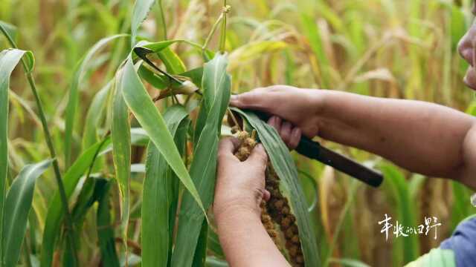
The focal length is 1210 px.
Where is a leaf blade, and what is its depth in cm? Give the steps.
Position in the image: (155, 125)
Endpoints: (125, 64), (204, 213)
Size in pixels = sqrt((204 - 125)^2 + (213 - 64)^2) = 169 px
Actual size: about 21.4 cm
Distance from the camera = focal length * actual size / size in pixels = 1210 * 21.4 / 169 = 153.2 cm
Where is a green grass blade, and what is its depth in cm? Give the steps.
Position in the image: (121, 150)
Endpoints: (118, 73), (126, 243)
Size in pixels = sqrt((126 - 118)^2 + (243 - 73)^2) = 170 px
Actual size: about 22.3 cm
Distance from the camera = focal length * actual size / size in pixels = 1210 * 22.3 / 170 = 158.7 cm
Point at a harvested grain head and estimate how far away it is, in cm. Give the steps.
Position in the image: (243, 156)
Endpoints: (239, 128), (274, 242)
Size in pixels = sqrt((274 - 239)^2 + (242 - 128)^2) = 119 px
Actual size: about 16.2 cm
Distance from the camera = focal length * actual size / size in pixels = 1210 * 16.2 / 119 = 164.7 cm
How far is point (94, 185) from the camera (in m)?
1.903
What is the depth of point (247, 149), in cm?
164.4
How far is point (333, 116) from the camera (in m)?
1.861
